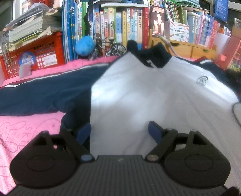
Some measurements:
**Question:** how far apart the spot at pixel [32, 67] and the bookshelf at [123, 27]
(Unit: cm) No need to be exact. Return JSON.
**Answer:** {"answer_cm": 43}

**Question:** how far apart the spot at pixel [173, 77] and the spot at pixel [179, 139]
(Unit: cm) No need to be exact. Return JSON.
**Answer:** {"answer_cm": 21}

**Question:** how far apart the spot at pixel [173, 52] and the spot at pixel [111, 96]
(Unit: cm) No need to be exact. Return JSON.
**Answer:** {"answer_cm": 40}

